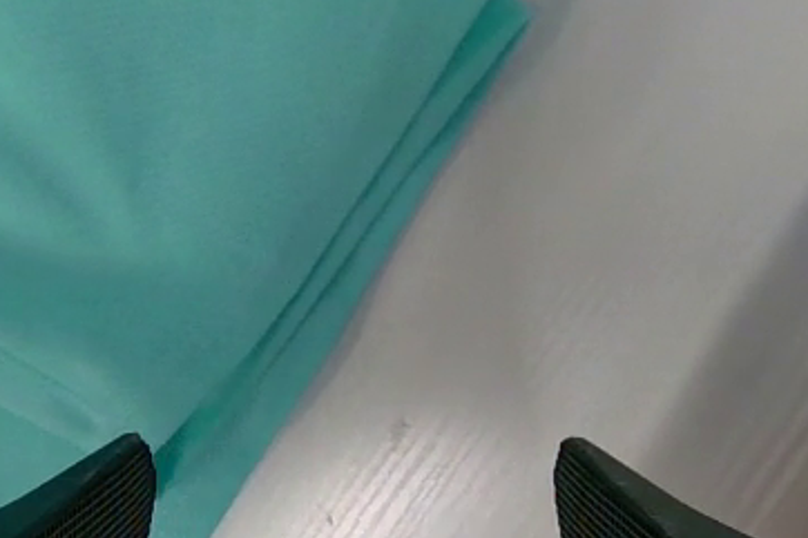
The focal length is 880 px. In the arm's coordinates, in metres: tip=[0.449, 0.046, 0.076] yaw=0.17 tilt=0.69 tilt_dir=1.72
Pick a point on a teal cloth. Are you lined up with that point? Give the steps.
Teal cloth: pixel (52, 121)
Where the gripper would land if lowered vertically: (348, 385)
Offset right in the picture ≈ -0.065 m
Offset up in the picture ≈ 0.059 m
Picture right, in the arm's axes = (cos(yaw), sin(yaw)) = (cos(0.17), sin(0.17)) = (0.986, 0.169)
Picture up, in the arm's axes = (-sin(yaw), cos(yaw)) = (-0.169, 0.986)
Move = offset right × picture right + offset up × picture up = -0.065 × (0.986, 0.169) + 0.059 × (-0.169, 0.986) = (-0.074, 0.047) m
New position = tip + move = (0.449, 0.046) + (-0.074, 0.047) = (0.375, 0.093) m
Distance to move = √((-0.074)² + 0.047²) = 0.088 m
Lined up (within 0.02 m)? 0.088 ≥ 0.02, so no
